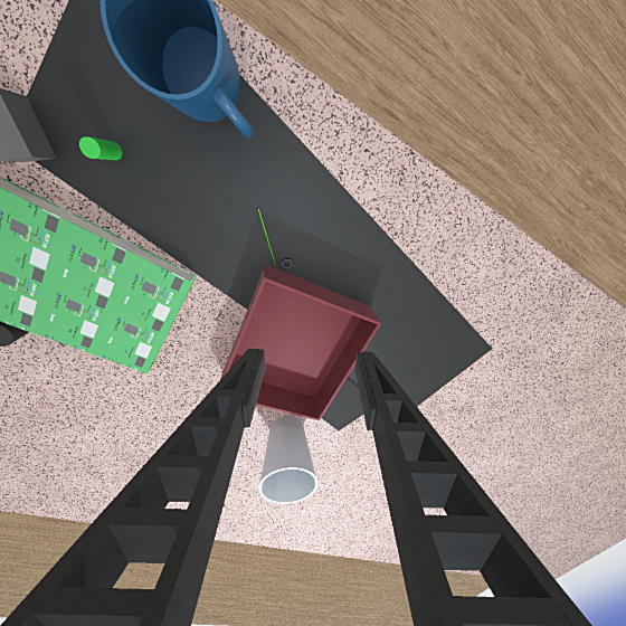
Prompt: Say which is more distant from the camera: the spot at <352, 189> or the cylinder at <100, 149>.
Response: The spot at <352, 189>.

Prompt: The tile at <344, 406> closer than the book at <84, 282>?
Response: No.

Prompt: Find out if the bin at <302, 341> is farther than 30 inches from the camera
Response: No.

